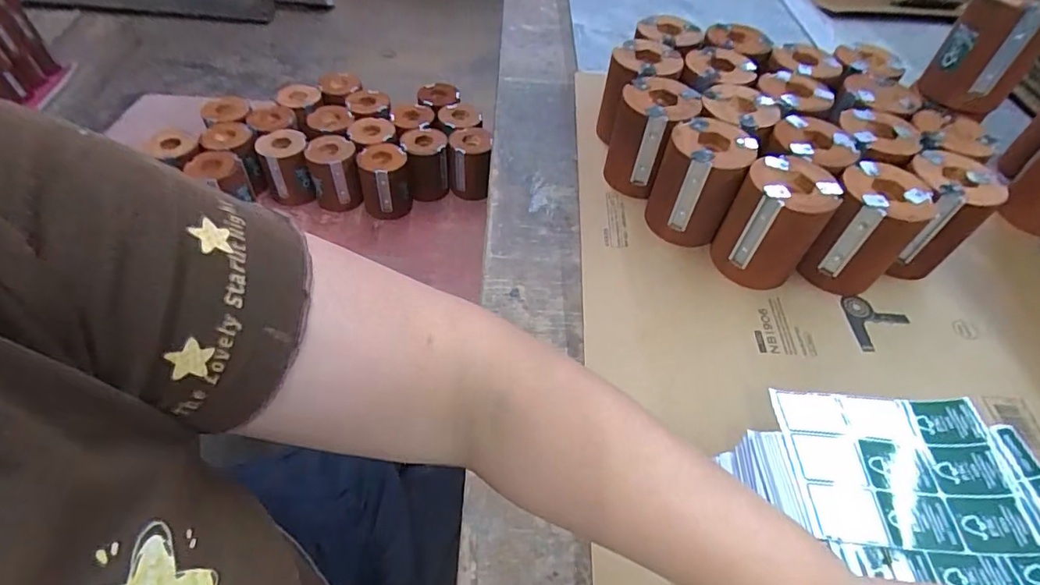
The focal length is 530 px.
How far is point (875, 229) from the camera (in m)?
0.458
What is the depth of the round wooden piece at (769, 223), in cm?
49.2
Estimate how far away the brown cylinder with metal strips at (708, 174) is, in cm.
52.4
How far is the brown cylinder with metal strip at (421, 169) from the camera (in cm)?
90.3
